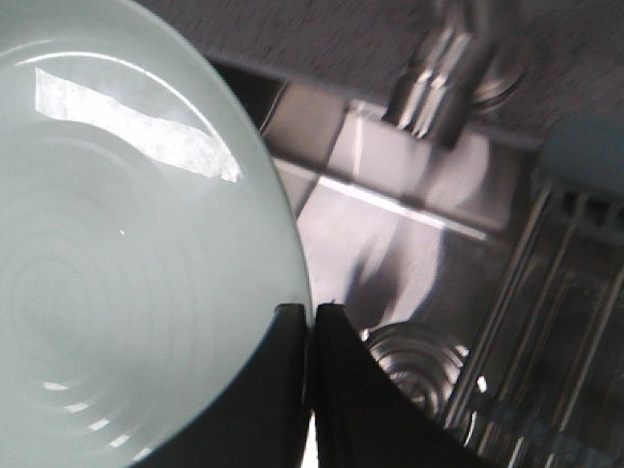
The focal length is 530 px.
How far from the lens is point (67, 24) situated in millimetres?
152

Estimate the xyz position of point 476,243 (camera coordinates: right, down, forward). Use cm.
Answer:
(15.2, 0.9, 49.2)

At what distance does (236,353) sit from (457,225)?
1.302 ft

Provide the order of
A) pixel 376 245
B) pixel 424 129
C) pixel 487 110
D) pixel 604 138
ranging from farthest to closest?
pixel 376 245, pixel 487 110, pixel 604 138, pixel 424 129

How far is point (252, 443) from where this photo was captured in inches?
2.63

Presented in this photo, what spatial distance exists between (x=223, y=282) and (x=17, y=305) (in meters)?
0.074

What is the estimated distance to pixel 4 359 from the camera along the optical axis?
0.173m

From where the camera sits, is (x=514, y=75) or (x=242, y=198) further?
(x=514, y=75)

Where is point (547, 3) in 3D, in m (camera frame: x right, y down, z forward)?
(0.140, -0.137, 0.312)

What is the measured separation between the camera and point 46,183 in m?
0.169

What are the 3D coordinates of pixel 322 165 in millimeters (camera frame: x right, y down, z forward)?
(11, -70, 535)

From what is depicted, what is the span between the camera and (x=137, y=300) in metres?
0.160

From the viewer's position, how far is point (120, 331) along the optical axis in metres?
0.162

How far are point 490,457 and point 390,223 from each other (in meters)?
0.262

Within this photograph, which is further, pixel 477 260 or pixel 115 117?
pixel 477 260

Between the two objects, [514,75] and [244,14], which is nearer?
[514,75]

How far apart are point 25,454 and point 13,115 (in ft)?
0.345

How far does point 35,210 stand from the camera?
0.559 ft

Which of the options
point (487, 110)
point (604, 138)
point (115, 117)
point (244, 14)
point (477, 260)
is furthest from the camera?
point (477, 260)

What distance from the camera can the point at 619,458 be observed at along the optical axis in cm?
29.3

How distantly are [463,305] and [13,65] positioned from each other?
1.321 ft

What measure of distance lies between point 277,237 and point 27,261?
0.088 metres

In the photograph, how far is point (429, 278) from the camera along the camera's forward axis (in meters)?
0.495
